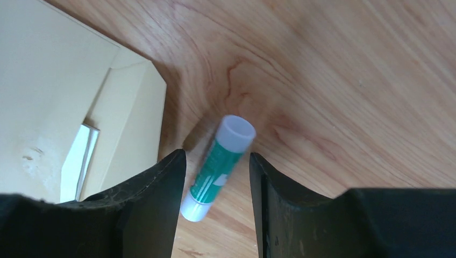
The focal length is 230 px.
I'm aiming for the green-and-white glue stick seen at [236, 134]: left or right from here?
=> right
